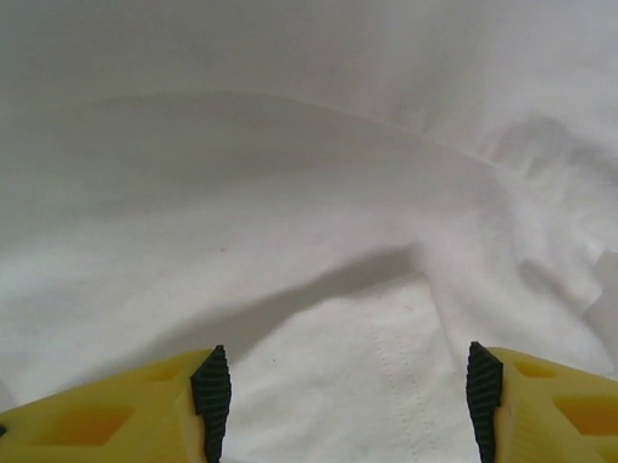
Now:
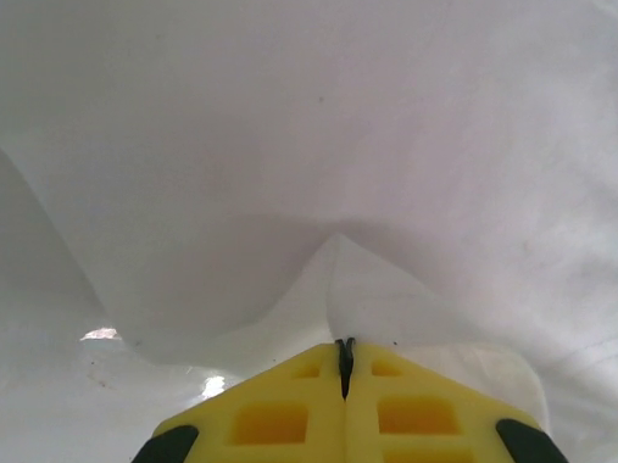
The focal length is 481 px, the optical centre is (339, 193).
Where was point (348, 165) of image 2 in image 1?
[248, 303]
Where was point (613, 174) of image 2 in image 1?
[482, 293]
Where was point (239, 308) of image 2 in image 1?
hidden
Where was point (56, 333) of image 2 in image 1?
hidden
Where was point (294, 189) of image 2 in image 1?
[202, 325]
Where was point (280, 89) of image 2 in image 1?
[187, 249]
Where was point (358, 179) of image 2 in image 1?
[258, 313]
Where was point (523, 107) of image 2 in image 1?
[402, 247]
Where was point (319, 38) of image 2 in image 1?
[220, 206]
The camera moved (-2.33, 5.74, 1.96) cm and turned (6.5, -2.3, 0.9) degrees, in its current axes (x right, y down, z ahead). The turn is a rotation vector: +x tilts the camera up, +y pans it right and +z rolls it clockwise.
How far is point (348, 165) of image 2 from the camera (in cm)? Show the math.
Same point in image 1: (248, 303)
Lens distortion: small
Corrected for the turn = (248, 303) rotated by (-6.5, 2.3, -0.9) degrees = (267, 363)
Parallax in y = 363 - 165 = 198 px
Pixels from centre = 363 - 193 = 170 px
Depth = (focal length · move down - pixels from centre · move ahead) / parallax = (481 · 5.74 - 170 · 1.96) / 198 = (2760.94 - 333.2) / 198 = 2427.74 / 198 = 12.3 cm
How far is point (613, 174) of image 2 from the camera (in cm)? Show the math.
Same point in image 1: (482, 293)
Lens distortion: small
Corrected for the turn = (482, 293) rotated by (-6.5, 2.3, -0.9) degrees = (510, 351)
Parallax in y = 351 - 174 = 177 px
Pixels from centre = 351 - 193 = 158 px
Depth = (focal length · move down - pixels from centre · move ahead) / parallax = (481 · 5.74 - 158 · 1.96) / 177 = (2760.94 - 309.68) / 177 = 2451.26 / 177 = 13.8 cm
